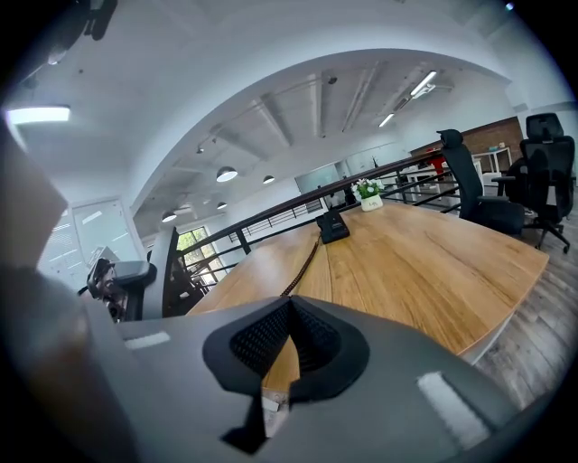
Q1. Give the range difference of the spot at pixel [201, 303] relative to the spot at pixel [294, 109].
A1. about -293.5 centimetres

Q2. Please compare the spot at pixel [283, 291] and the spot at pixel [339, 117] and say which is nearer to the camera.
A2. the spot at pixel [283, 291]

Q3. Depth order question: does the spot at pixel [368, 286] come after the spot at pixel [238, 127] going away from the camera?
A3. nope

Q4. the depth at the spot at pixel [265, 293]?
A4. about 39.0 centimetres

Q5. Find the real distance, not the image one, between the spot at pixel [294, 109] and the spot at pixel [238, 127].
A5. about 176.4 centimetres

